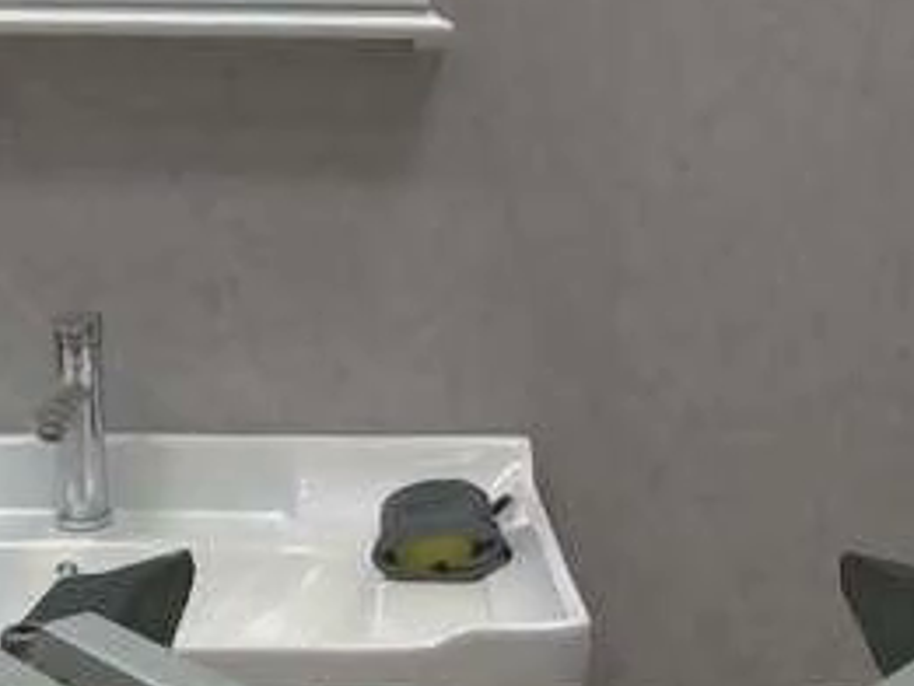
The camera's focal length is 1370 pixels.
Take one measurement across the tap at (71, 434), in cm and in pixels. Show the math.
Actual span ~ 19.0 cm
Edges: (64, 318), (77, 531)
Span in pixels = sqrt((77 - 64)**2 + (531 - 318)**2) = 213 px
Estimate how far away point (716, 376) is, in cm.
129.7
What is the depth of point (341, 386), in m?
1.279
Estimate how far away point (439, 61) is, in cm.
126.0
